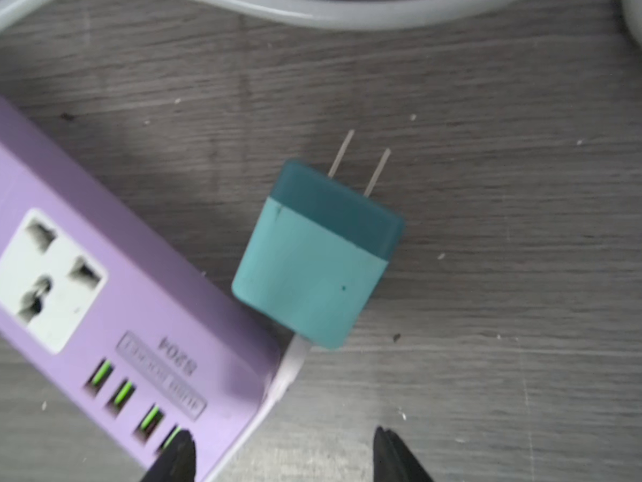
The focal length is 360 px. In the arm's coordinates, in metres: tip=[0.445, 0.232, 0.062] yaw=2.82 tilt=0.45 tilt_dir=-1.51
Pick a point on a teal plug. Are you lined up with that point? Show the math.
Teal plug: pixel (325, 235)
Spot straight below the gripper: (313, 376)
Gap right in the image ≈ 0.006 m
Gap up in the image ≈ 0.052 m
Image right, in the arm's axes = (cos(yaw), sin(yaw)) = (cos(2.82), sin(2.82)) = (-0.949, 0.316)
Image up, in the arm's axes = (-sin(yaw), cos(yaw)) = (-0.316, -0.949)
Move = gap right × image right + gap up × image up = 0.006 × (-0.949, 0.316) + 0.052 × (-0.316, -0.949) = (-0.022, -0.047) m
Goal = tip + move = (0.445, 0.232) + (-0.022, -0.047) = (0.423, 0.185) m
Distance to move = √((-0.022)² + (-0.047)²) = 0.052 m
Lined up (within 0.02 m)? 0.052 ≥ 0.02, so no
